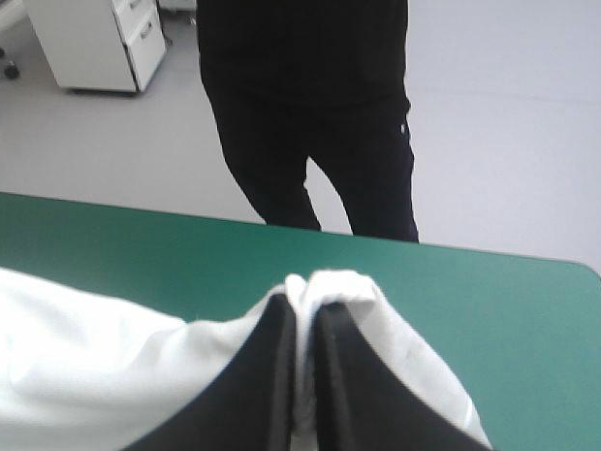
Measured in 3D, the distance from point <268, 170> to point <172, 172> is 124.8 centimeters.
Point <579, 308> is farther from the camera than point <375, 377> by 53.9 centimeters.
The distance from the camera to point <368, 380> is 8.2 centimeters.
